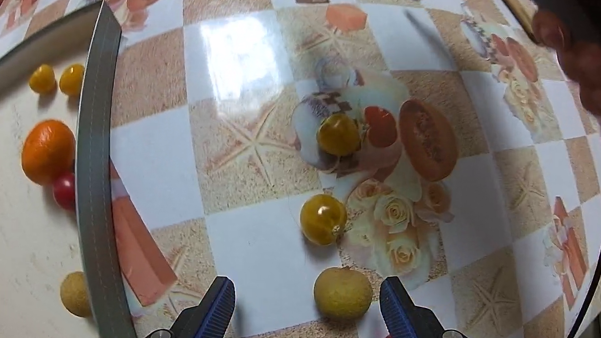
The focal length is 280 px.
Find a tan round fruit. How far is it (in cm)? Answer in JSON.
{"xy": [342, 292], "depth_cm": 12.3}
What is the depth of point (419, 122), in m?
0.16
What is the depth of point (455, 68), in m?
0.17
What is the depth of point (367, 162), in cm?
15.5
